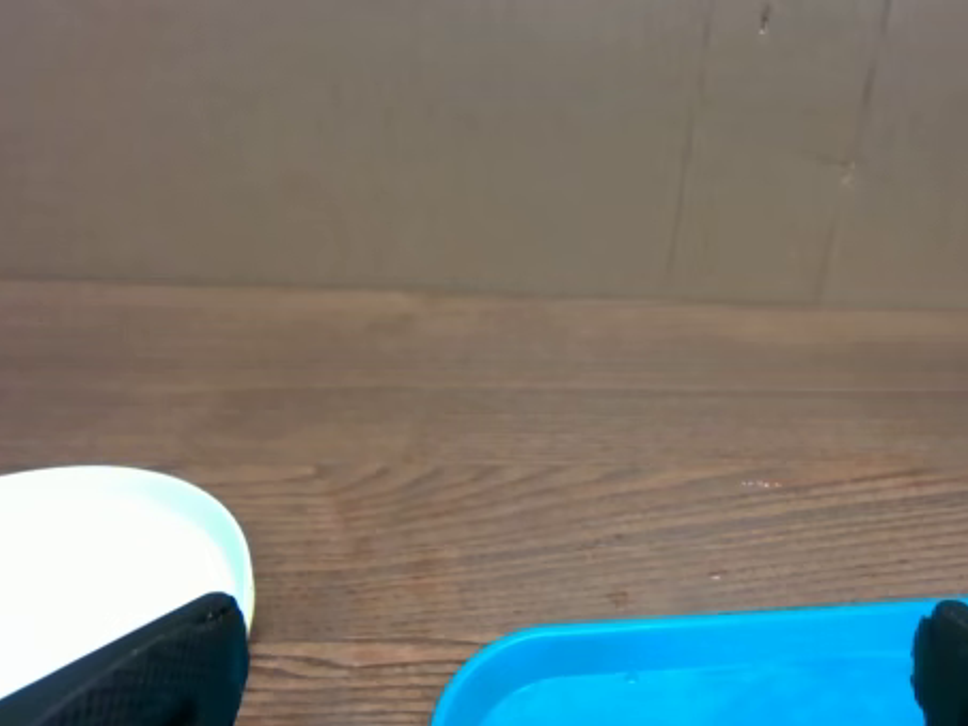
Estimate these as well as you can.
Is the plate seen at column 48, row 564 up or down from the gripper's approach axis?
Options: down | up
down
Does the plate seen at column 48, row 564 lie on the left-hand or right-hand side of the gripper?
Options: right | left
left
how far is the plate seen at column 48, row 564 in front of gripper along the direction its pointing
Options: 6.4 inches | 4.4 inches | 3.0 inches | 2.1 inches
6.4 inches
